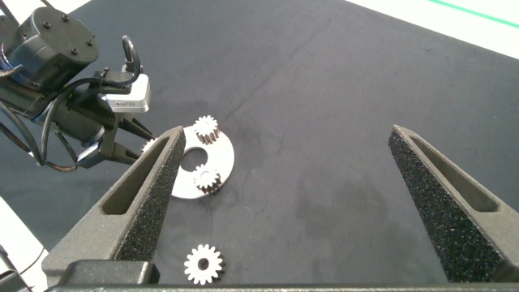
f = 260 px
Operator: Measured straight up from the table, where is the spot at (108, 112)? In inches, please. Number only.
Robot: 6.0
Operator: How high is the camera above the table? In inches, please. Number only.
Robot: 15.9
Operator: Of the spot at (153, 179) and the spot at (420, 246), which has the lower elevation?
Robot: spot at (420, 246)
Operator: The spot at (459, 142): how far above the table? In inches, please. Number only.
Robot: 0.0
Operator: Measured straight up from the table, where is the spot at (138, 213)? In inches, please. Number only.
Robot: 12.9
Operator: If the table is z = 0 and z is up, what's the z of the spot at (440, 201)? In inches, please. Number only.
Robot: 12.5
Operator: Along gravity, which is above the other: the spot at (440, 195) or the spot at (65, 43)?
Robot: spot at (440, 195)
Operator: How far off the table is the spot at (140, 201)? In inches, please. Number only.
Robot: 12.9
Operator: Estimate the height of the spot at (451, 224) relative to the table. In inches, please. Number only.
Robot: 12.5
